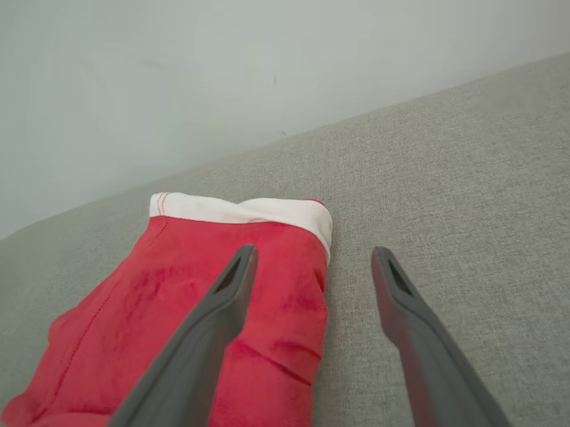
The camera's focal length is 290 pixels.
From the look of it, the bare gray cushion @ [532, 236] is 145 mm from the camera.
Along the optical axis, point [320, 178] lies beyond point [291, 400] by 134 mm.
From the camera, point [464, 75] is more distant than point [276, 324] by 293 mm.
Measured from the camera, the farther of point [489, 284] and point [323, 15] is point [323, 15].
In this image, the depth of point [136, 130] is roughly 584 mm.
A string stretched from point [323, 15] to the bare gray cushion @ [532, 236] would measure 397 mm.
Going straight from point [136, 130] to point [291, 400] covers 587 mm.
